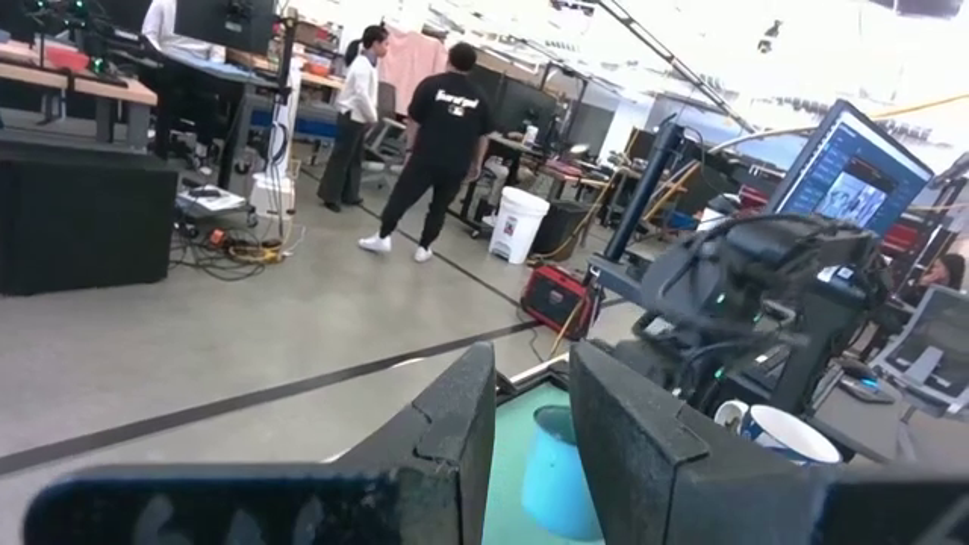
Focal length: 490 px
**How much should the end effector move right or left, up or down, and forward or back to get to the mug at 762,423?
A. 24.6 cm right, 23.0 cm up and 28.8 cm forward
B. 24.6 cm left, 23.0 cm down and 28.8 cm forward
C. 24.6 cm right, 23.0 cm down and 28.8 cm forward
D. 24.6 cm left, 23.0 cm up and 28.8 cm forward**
C

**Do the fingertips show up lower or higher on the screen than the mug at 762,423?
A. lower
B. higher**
B

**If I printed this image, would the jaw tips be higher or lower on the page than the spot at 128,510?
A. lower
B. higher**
B

